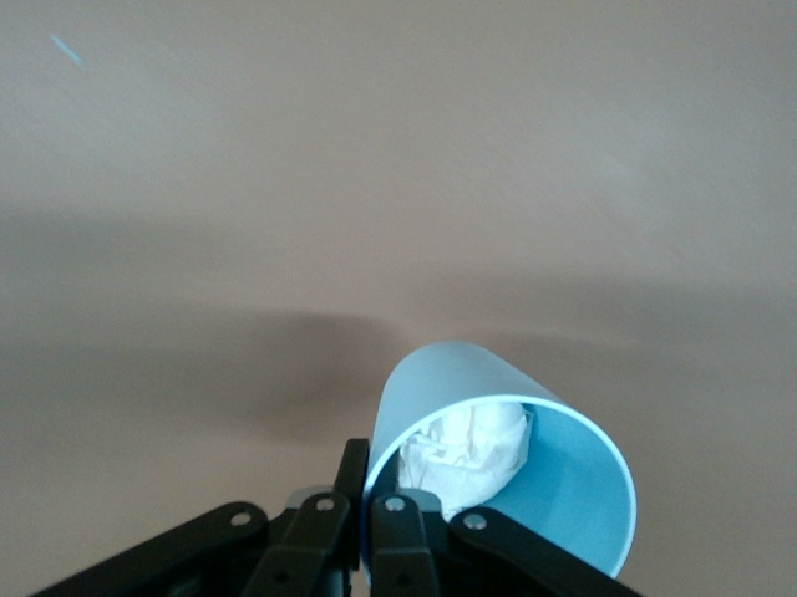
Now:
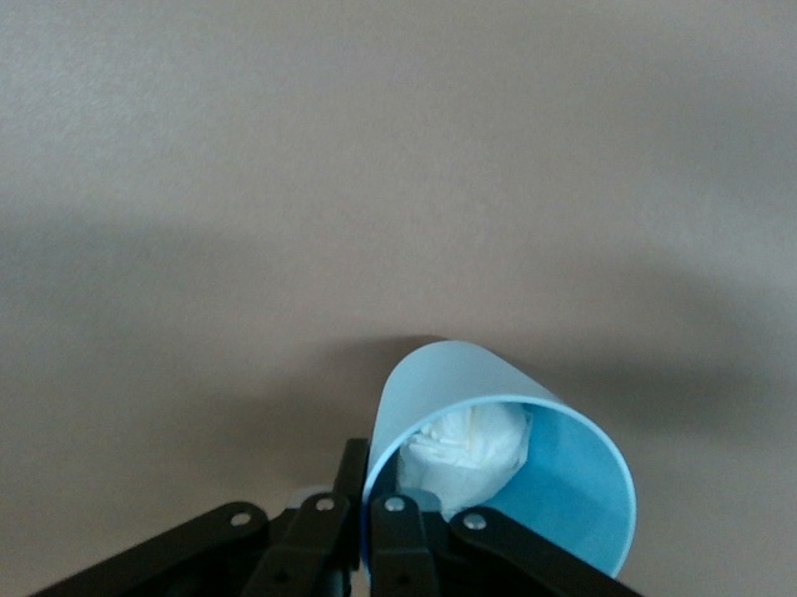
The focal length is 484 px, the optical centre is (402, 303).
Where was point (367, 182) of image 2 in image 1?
[604, 255]
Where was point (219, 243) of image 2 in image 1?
[511, 310]
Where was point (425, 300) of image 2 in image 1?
[646, 328]
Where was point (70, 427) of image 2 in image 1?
hidden
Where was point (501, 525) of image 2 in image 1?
on the gripper
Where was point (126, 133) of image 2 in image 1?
[449, 250]
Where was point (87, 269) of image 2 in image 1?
[430, 339]
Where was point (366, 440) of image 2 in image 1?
on the gripper
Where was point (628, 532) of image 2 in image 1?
moved
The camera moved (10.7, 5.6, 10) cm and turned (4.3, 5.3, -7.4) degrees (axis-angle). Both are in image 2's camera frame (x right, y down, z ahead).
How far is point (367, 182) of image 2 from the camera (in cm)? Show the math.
Same point in image 1: (604, 255)
Lens distortion: small
Without the rotation = (604, 255) rotated by (-4.3, -5.3, 7.4) degrees = (555, 315)
Parallax in x = 555 − 367 = 188 px
Pixels from centre = 555 − 402 = 153 px
Depth = (focal length × move right − pixels from centre × move ahead) ÷ parallax = (484 × 10.7 − 153 × 10) ÷ 188 = (5178.8 − 1530) ÷ 188 = 3648.8 ÷ 188 = 19.4 cm
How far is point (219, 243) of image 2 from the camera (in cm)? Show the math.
Same point in image 1: (511, 310)
Lens distortion: small
Without the rotation = (511, 310) rotated by (-4.3, -5.3, 7.4) degrees = (461, 357)
Parallax in x = 461 − 219 = 242 px
Pixels from centre = 461 − 402 = 59 px
Depth = (focal length × move right − pixels from centre × move ahead) ÷ parallax = (484 × 10.7 − 59 × 10) ÷ 242 = (5178.8 − 590) ÷ 242 = 4588.8 ÷ 242 = 19.0 cm
